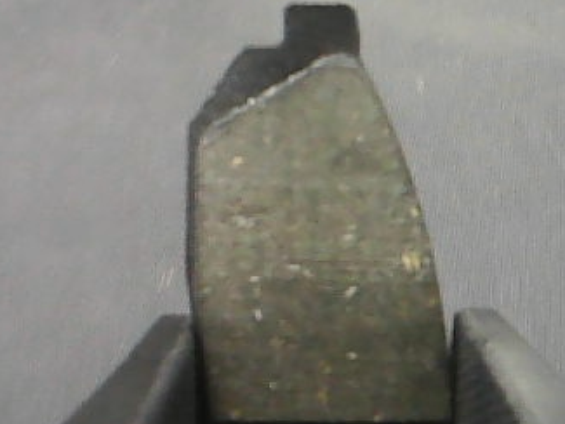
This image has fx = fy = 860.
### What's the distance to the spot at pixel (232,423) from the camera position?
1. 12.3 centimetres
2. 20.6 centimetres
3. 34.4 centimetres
1

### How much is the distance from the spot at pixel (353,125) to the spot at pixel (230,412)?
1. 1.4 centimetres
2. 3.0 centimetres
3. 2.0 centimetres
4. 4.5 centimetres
4

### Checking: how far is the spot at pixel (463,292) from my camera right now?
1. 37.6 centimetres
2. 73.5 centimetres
1

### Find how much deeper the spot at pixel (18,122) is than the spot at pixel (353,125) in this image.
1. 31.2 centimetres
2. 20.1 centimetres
1

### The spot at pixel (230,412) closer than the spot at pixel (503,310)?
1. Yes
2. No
1

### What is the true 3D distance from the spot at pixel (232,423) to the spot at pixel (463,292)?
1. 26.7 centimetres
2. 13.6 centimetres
1

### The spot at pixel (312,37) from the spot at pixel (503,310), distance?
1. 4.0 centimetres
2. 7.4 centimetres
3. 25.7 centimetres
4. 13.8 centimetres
3

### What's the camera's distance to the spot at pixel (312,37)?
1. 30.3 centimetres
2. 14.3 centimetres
2

